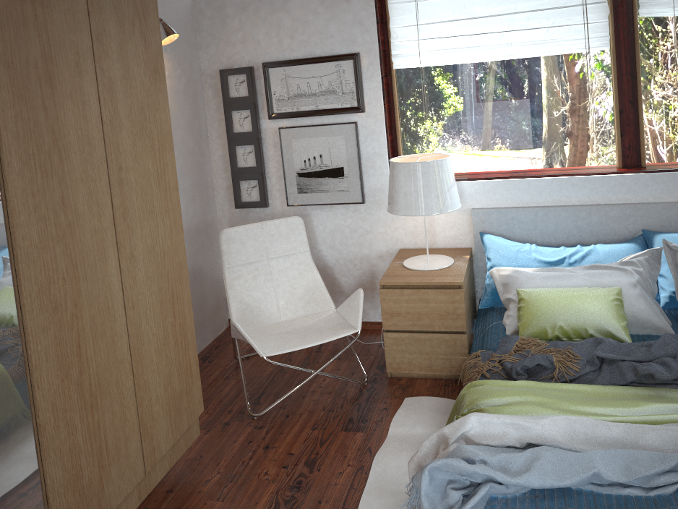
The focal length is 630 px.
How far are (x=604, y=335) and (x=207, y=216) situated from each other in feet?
7.87

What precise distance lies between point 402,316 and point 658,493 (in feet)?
5.06

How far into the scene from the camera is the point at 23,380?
6.11 ft

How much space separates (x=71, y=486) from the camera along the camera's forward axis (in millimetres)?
2063

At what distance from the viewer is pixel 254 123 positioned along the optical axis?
3.88 metres

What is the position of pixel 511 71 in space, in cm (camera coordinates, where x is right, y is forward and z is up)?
(101, 356, 105)

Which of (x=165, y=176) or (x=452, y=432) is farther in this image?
(x=165, y=176)

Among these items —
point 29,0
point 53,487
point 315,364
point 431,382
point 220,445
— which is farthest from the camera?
point 315,364

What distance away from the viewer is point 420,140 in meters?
3.82

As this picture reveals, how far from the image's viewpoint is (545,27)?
3.40m

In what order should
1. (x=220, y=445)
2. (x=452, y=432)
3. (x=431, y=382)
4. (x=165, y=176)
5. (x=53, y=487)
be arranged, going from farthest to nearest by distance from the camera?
(x=431, y=382) > (x=220, y=445) > (x=165, y=176) > (x=452, y=432) > (x=53, y=487)

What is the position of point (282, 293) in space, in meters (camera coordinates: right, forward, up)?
(-0.32, 3.63, -0.21)

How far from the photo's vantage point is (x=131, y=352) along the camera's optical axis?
232 centimetres

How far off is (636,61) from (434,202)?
4.57 ft

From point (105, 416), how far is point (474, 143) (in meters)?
2.49

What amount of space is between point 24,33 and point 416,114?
247 centimetres

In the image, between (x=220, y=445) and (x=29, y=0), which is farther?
(x=220, y=445)

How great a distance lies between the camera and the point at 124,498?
7.82 ft

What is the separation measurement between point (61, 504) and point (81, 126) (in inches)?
44.3

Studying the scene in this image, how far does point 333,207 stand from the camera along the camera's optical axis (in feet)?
13.0

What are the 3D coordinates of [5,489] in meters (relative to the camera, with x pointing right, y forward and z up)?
(-0.89, 1.83, -0.61)

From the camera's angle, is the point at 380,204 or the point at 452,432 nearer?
the point at 452,432

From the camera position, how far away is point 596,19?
332cm
